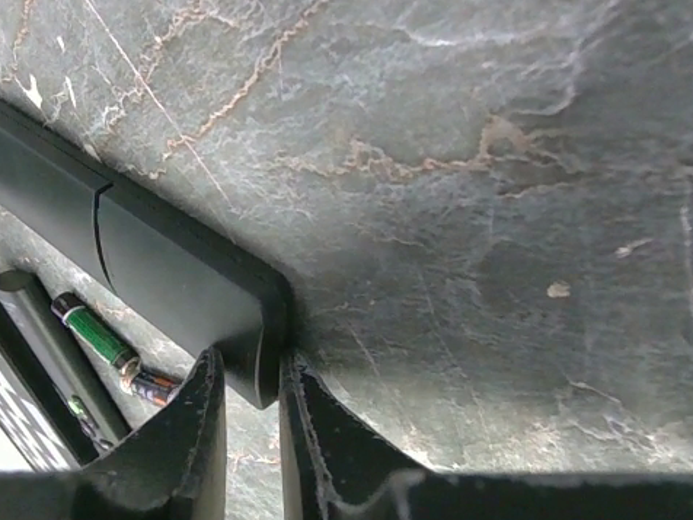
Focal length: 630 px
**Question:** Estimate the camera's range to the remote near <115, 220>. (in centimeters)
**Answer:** 14.9cm

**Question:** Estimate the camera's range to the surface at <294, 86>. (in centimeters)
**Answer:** 10.1cm

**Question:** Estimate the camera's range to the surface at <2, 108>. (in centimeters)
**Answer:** 17.4cm

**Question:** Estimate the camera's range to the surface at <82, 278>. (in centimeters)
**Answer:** 22.4cm

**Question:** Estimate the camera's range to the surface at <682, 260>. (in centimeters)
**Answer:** 7.7cm

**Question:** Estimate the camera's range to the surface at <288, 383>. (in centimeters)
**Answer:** 11.6cm

